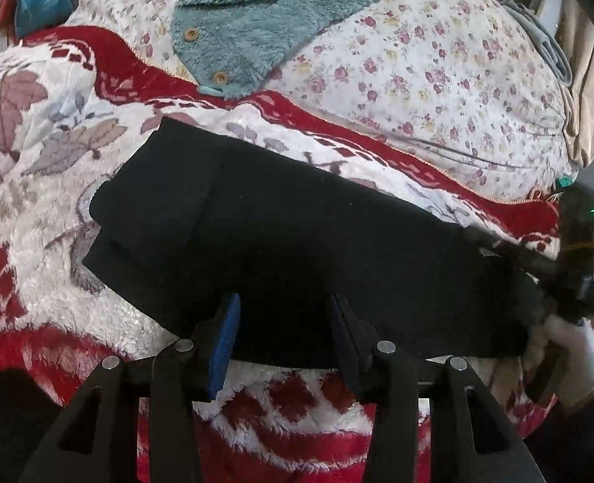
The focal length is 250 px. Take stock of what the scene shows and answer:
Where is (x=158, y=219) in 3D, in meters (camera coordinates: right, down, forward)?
(-0.073, -0.012, 0.120)

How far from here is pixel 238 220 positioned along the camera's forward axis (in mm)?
138

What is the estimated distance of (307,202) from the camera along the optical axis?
0.157 metres

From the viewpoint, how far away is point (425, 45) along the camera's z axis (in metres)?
0.349

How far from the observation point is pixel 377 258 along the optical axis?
15.8 cm

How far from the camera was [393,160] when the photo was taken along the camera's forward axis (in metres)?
0.364

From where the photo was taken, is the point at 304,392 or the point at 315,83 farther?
the point at 315,83

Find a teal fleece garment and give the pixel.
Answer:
(269, 21)

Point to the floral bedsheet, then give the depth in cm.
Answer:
[429,66], 37.0 cm

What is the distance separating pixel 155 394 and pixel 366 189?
17.8 centimetres

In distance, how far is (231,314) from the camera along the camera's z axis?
0.099m

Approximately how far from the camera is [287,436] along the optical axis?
0.345ft

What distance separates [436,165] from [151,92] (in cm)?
54.9

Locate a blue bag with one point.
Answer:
(41,1)

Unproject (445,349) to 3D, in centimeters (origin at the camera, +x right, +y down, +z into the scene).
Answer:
(10.7, 7.7, 14.5)

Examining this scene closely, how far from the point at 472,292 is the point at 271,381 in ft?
0.566

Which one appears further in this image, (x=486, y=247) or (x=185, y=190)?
(x=486, y=247)

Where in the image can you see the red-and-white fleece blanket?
(41, 147)

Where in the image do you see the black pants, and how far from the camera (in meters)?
(286,234), 0.144 meters

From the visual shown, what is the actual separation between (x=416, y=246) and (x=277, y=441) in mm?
157

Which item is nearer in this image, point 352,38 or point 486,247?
point 486,247

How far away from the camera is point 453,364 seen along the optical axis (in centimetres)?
6.8
